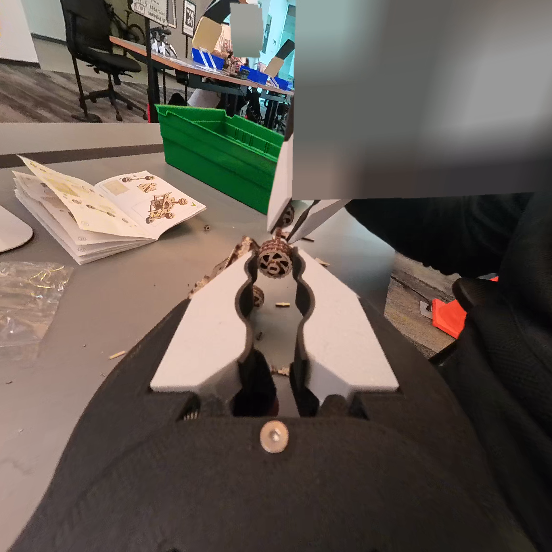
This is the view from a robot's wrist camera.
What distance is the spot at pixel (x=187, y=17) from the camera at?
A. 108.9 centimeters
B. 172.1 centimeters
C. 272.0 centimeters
C. 272.0 centimeters
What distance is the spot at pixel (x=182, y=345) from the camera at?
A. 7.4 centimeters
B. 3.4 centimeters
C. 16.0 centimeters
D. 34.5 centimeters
A. 7.4 centimeters
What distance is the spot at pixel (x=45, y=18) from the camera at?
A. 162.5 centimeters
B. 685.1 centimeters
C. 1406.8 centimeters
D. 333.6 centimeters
D. 333.6 centimeters
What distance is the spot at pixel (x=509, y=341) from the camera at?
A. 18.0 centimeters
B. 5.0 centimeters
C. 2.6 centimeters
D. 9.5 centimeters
A. 18.0 centimeters
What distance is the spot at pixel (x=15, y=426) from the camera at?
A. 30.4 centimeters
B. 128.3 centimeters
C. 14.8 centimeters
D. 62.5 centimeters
C. 14.8 centimeters
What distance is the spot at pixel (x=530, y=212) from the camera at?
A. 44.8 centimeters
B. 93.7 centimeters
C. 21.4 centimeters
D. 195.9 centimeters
C. 21.4 centimeters
